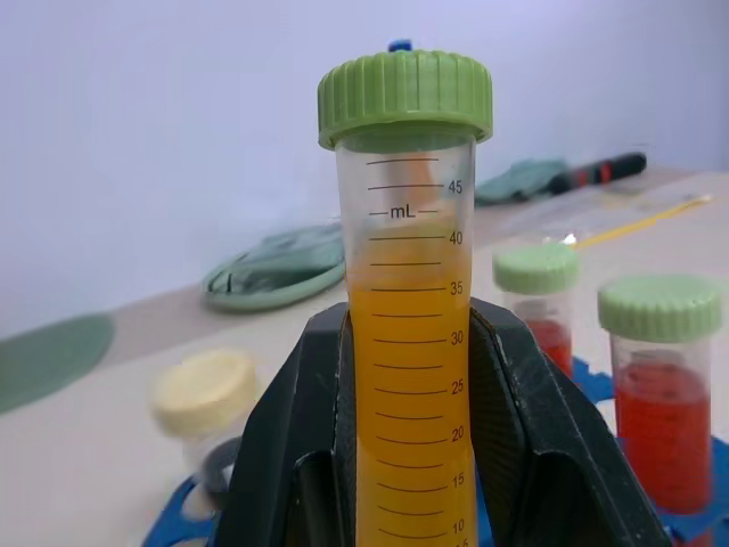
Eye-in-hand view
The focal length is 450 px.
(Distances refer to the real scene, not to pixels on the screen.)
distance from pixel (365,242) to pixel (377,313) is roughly 0.014 m
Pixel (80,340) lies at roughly 0.499 m from the camera.
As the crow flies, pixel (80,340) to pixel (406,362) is 0.530 m.
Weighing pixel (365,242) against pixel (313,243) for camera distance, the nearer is pixel (365,242).
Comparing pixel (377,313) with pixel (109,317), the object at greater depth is pixel (109,317).
